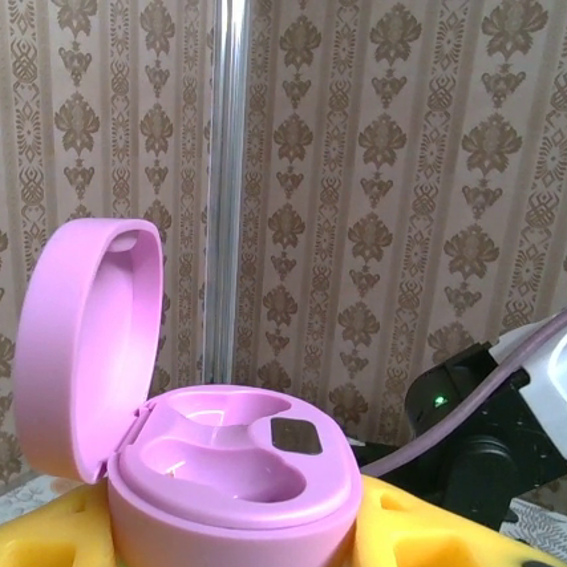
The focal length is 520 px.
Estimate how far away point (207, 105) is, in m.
0.828
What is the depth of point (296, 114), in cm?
78.8
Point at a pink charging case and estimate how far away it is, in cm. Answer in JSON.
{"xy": [225, 545], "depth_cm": 6.4}
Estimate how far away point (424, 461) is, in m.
0.279
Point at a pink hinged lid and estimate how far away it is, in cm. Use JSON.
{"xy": [65, 395], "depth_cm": 6.3}
